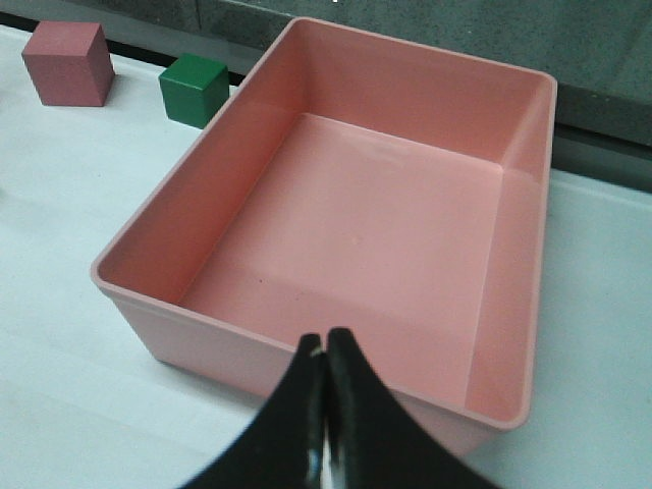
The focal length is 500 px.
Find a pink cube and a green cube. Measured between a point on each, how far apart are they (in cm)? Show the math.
Pink cube: pixel (66, 60), depth ≈ 48.1 cm
Green cube: pixel (196, 80), depth ≈ 48.3 cm
Offset in the image plane ≈ 12.3 cm
Depth offset = 48.3 − 48.1 = 0.2 cm
Total distance = √(offset in the image plane² + depth offset²) = √(12.3² + 0.2²) = 12.3 cm
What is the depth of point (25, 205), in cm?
43.5
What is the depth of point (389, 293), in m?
0.398
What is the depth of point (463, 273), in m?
0.416
